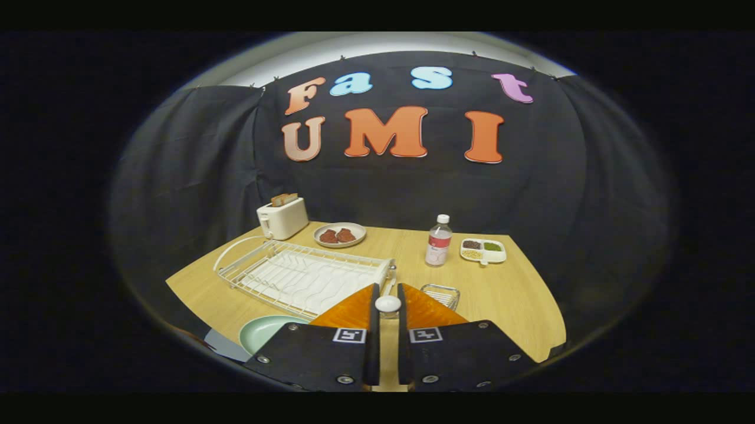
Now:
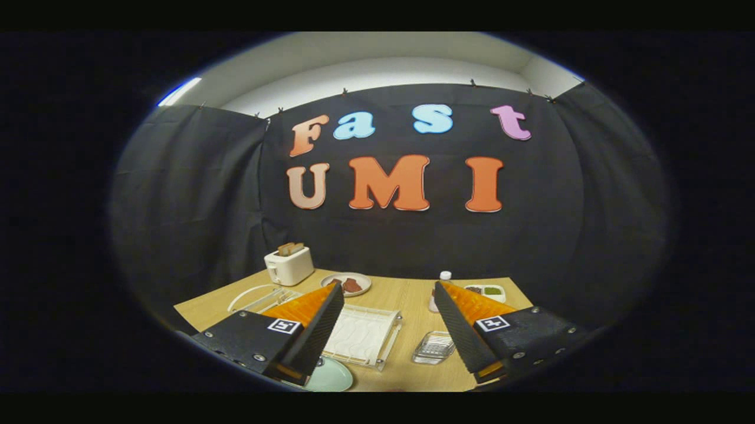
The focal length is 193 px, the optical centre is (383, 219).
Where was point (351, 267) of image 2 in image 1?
[346, 216]
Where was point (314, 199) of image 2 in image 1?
[308, 151]
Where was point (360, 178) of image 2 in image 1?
[356, 128]
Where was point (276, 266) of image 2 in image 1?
[269, 218]
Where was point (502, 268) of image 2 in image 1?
[502, 225]
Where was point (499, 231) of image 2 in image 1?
[498, 185]
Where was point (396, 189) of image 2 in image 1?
[392, 137]
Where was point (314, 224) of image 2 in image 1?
[309, 176]
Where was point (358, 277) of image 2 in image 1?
[353, 227]
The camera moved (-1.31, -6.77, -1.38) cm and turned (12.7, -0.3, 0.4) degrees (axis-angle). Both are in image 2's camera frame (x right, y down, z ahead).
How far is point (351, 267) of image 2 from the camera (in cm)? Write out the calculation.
Same point in image 1: (346, 216)
Lens distortion: too large to triangulate
Estimated depth ≈ 89.5 cm
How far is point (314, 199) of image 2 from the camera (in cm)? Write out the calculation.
Same point in image 1: (308, 151)
Lens distortion: too large to triangulate
Estimated depth ≈ 91.5 cm
